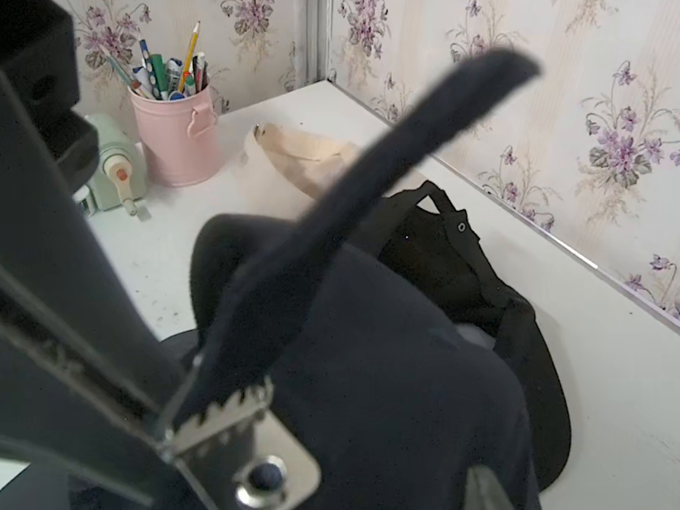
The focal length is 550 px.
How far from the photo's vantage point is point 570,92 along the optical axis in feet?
1.976

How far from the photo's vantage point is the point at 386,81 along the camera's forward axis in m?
0.834

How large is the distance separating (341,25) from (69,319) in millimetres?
859

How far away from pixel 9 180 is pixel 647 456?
1.735 feet

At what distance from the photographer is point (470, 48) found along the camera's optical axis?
2.256 feet

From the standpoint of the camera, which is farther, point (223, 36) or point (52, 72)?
point (223, 36)

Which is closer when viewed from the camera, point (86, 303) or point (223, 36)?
point (86, 303)

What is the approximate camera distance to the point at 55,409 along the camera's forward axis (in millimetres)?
84

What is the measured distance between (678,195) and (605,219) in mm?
88

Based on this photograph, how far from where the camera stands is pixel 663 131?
53.7cm

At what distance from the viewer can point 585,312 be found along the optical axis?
1.906 ft

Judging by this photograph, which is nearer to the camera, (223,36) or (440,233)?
(440,233)

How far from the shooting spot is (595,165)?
0.613m

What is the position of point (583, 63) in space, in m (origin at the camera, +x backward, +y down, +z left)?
(-0.576, -0.202, -0.277)

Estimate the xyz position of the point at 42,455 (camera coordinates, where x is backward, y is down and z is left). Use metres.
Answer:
(-0.088, 0.027, 0.043)

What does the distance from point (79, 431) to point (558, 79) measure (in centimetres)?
63.8

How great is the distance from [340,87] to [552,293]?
0.508 meters

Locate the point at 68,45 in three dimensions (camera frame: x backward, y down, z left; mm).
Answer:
(-120, -43, 59)

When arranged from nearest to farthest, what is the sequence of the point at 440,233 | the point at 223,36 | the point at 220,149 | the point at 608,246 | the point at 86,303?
the point at 86,303, the point at 440,233, the point at 608,246, the point at 220,149, the point at 223,36

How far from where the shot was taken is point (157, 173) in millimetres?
696

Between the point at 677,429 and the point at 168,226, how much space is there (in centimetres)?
55.9

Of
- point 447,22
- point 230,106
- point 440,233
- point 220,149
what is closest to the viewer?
point 440,233

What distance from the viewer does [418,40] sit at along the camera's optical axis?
750 millimetres
